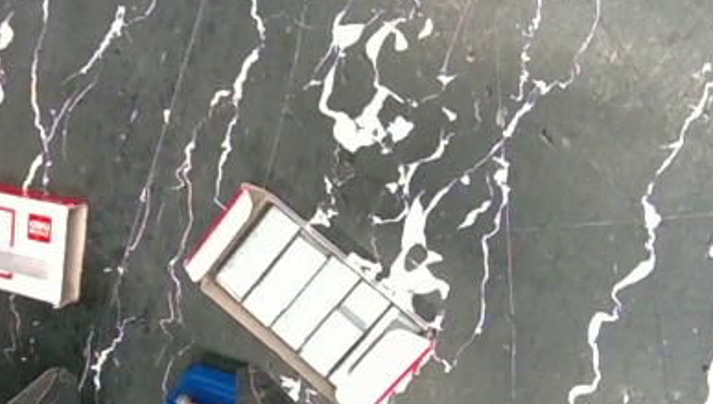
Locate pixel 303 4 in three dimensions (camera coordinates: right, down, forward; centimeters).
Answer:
(-1.8, -6.2, 26.4)

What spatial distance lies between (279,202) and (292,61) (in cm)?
4.5

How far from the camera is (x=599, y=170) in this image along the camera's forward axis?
0.843 ft

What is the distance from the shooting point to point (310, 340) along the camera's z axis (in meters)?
0.265

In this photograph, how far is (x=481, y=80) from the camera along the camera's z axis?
0.259 metres

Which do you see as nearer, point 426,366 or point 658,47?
point 658,47

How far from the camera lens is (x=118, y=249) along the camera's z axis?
0.932 feet

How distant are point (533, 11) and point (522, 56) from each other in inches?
0.50

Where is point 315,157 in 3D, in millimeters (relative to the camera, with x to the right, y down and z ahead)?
(-14, -14, 269)

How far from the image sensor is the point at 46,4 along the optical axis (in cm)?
27.6

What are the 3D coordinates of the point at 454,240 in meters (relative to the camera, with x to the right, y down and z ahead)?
(0.030, 0.013, 0.266)

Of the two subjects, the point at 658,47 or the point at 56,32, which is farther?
the point at 56,32

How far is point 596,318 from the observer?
0.262 m

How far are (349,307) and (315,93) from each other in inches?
2.76

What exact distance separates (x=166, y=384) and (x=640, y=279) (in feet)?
0.531

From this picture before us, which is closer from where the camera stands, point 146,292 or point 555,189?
point 555,189

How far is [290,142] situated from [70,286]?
0.097 metres

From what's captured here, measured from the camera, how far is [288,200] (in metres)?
0.272

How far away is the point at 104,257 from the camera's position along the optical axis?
0.936ft

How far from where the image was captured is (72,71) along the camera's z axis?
0.278m

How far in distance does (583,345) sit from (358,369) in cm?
7.0
